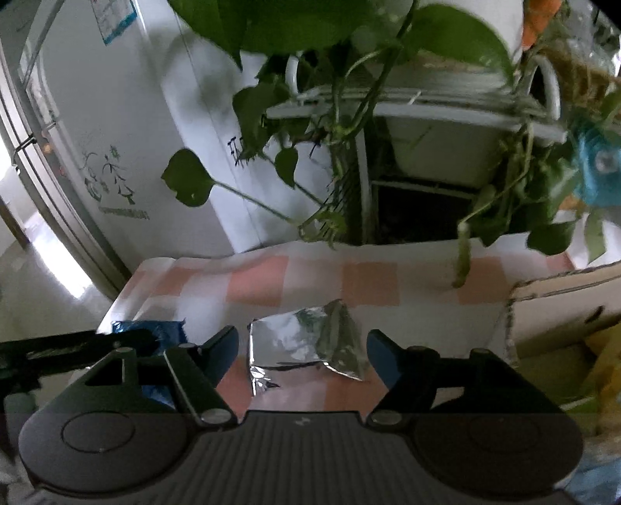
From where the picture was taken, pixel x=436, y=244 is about 0.280 metres away.
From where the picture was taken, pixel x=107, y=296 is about 0.782 metres away.
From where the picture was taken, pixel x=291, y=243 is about 0.311 metres away.
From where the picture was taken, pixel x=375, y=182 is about 0.478 metres away.
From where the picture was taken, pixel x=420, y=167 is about 0.439 metres away.
